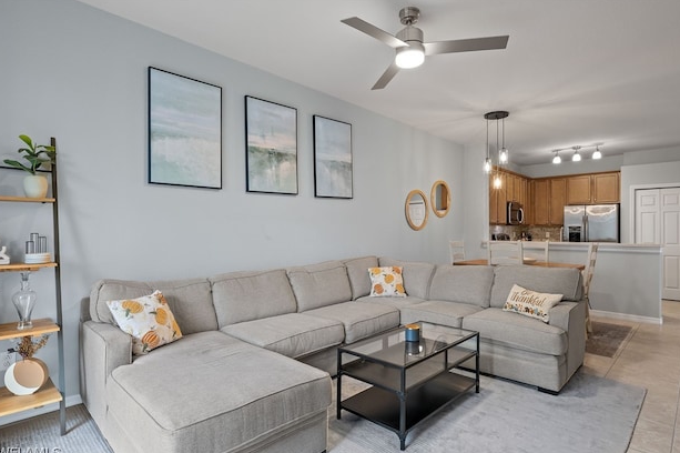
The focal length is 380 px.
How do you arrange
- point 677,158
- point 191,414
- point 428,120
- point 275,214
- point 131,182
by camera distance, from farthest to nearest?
1. point 677,158
2. point 428,120
3. point 275,214
4. point 131,182
5. point 191,414

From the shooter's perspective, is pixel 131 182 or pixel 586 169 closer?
pixel 131 182

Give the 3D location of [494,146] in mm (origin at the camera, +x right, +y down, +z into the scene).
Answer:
(2625, -1367, 6454)

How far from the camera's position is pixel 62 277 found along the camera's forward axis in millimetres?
2489

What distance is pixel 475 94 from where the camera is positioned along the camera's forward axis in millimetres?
4168

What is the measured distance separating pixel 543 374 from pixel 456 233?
3.84 meters

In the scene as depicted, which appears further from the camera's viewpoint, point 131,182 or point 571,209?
point 571,209

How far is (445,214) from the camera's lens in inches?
243

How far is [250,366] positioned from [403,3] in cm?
244

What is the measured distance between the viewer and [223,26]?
9.32 ft

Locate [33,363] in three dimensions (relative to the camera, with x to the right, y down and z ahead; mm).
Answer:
(-1756, 786, 2161)

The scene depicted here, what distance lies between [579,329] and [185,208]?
11.2 feet

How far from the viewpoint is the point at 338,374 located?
2.38 meters

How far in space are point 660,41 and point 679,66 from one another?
68 cm

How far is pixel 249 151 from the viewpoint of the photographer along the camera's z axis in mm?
3490

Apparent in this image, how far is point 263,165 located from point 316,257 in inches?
45.7

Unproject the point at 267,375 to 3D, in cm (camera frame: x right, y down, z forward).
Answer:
(-36, 75, 189)

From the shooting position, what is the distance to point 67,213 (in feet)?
8.23

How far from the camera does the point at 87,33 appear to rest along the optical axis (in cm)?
260

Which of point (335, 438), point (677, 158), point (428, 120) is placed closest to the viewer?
point (335, 438)

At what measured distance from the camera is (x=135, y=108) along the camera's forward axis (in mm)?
2815

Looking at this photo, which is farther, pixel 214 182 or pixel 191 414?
pixel 214 182

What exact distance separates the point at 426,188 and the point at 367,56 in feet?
9.47
